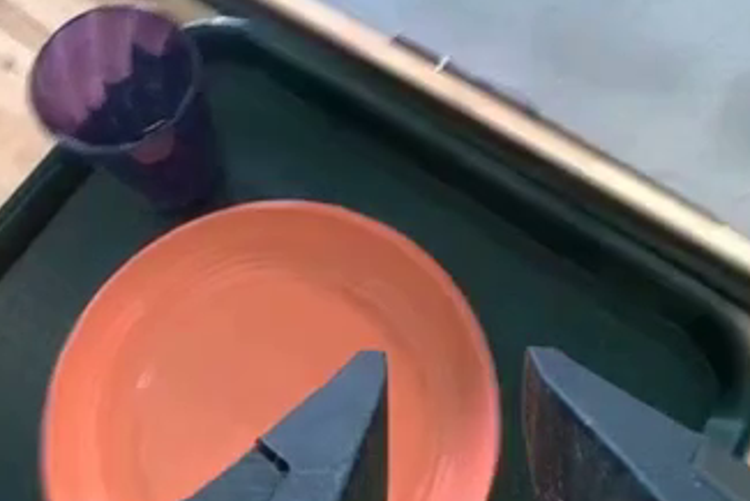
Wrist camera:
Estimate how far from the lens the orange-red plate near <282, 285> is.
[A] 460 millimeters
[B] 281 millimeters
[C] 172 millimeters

[A]

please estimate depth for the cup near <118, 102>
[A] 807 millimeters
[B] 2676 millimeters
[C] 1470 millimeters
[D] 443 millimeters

[D]

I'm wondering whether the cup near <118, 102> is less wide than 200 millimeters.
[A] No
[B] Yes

[B]

